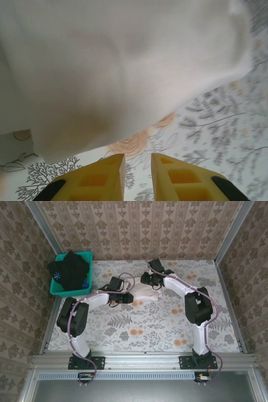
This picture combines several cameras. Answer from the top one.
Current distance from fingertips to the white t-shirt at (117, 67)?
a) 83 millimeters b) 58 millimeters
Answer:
b)
